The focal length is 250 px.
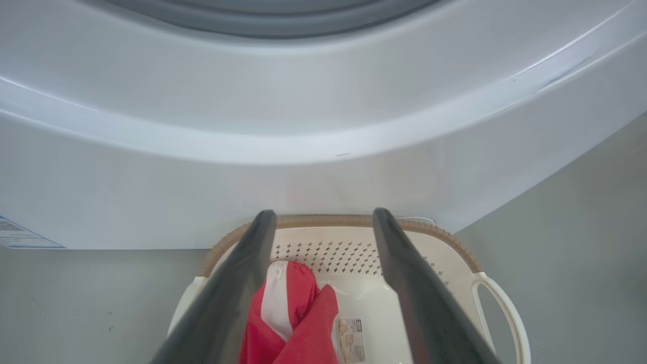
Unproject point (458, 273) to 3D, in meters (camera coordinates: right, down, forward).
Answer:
(0.142, 0.083, 0.258)

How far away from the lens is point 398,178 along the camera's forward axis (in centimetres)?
25.8

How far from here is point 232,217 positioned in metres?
0.28

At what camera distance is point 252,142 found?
0.705 ft

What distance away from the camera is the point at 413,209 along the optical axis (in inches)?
12.57

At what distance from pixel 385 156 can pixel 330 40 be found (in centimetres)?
10.8

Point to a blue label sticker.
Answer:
(20,234)

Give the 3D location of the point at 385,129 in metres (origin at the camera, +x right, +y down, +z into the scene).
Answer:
(0.051, -0.054, 0.206)

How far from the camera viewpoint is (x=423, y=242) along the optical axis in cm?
28.1

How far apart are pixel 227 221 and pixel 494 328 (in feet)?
1.56

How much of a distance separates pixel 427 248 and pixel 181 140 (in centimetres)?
27.2

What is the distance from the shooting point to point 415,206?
0.32 m

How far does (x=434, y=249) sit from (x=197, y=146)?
26.3 centimetres

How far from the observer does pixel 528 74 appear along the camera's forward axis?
16.5 cm

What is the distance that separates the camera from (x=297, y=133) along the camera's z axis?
0.21 metres
